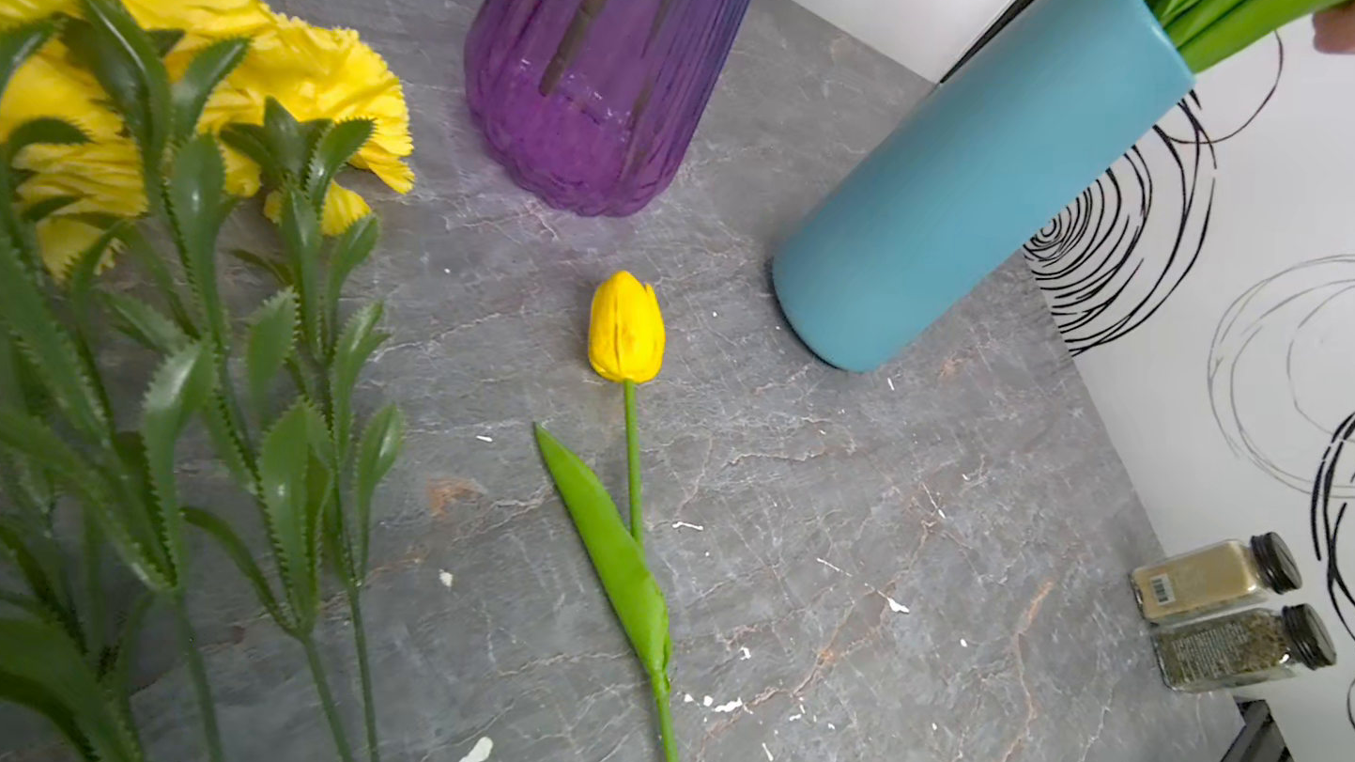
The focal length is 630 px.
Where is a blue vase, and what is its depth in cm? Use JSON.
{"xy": [1078, 78], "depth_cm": 26.6}
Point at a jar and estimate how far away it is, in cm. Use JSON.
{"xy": [1254, 645], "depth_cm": 46.5}
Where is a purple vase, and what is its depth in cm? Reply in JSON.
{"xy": [608, 20], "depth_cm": 25.0}
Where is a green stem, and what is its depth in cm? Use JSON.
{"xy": [658, 681], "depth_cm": 23.8}
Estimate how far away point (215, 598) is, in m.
0.18
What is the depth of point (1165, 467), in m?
0.67
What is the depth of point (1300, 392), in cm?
58.2
